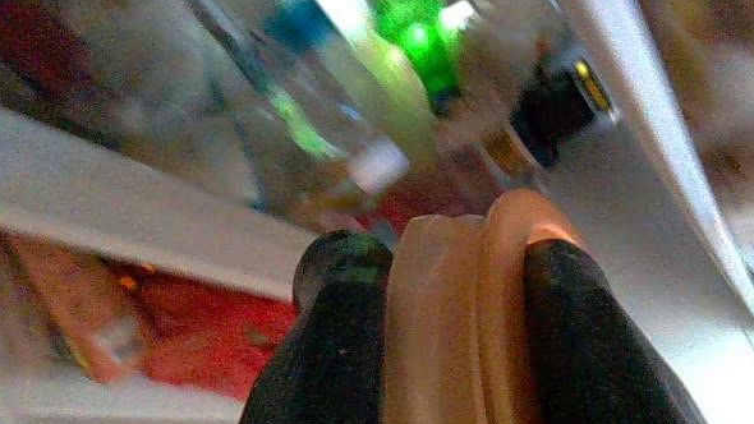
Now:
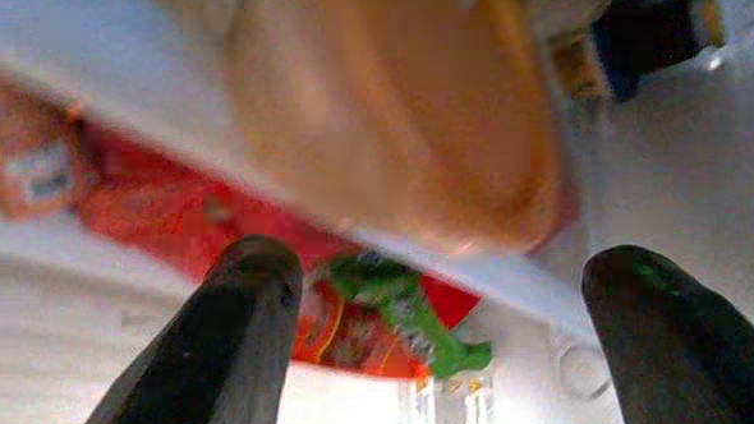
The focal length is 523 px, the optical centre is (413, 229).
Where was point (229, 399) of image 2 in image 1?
on the gripper
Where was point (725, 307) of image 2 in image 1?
on the gripper
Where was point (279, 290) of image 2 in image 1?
on the gripper
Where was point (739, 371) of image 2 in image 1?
on the gripper
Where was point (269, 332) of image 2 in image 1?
on the gripper
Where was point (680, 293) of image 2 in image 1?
on the gripper
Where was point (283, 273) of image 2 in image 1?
on the gripper
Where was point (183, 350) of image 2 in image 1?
on the gripper
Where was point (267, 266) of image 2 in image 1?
on the gripper
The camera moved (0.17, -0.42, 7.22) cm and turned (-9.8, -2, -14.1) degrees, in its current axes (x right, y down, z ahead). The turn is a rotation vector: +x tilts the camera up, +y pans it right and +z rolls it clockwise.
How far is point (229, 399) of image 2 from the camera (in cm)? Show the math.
In image 1: it moves with the camera, so can't triangulate
Depth by eye: about 6.1 cm
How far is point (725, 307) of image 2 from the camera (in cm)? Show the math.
In image 1: it moves with the camera, so can't triangulate
Depth by eye: about 7.2 cm
